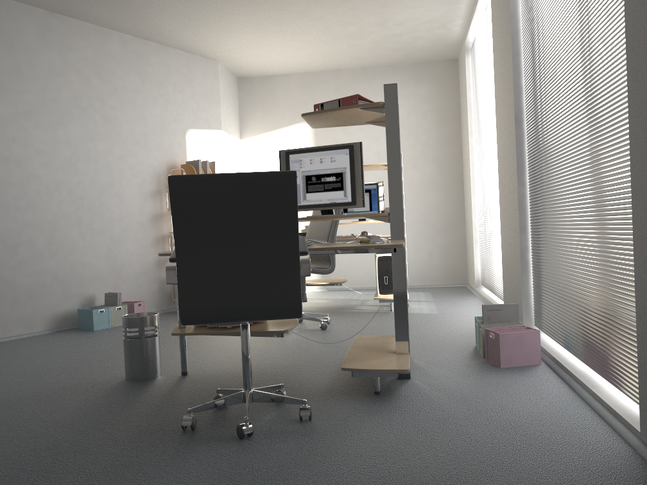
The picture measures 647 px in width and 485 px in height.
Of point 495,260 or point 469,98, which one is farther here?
point 469,98

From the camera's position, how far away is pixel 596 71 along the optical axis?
2450 mm

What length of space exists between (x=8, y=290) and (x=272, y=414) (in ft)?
11.5

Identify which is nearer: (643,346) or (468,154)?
(643,346)

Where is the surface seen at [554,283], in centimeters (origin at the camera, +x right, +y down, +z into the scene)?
(135, 24, 333)

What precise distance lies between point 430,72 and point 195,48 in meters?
3.04

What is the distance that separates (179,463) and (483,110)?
195 inches

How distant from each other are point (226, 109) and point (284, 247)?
551 cm

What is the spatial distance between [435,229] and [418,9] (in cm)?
290

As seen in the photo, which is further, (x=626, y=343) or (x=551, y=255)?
(x=551, y=255)

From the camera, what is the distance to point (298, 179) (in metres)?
3.38

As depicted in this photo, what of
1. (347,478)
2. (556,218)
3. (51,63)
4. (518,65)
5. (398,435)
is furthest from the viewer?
(51,63)

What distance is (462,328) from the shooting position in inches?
175

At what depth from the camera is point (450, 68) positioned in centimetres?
748

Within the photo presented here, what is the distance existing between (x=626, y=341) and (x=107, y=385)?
262cm

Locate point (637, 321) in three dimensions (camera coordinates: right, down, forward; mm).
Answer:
(1082, 271, 1957)

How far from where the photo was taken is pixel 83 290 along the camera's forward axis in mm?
5532

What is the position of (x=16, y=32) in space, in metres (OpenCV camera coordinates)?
(-2.73, -1.87, 5.08)

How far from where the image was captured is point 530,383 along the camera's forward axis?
2.82 metres

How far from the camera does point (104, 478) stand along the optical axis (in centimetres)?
194

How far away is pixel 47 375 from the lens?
11.5 feet

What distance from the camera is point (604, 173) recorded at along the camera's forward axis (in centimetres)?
241

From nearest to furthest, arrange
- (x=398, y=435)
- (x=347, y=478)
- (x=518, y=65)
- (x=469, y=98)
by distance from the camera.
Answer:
1. (x=347, y=478)
2. (x=398, y=435)
3. (x=518, y=65)
4. (x=469, y=98)
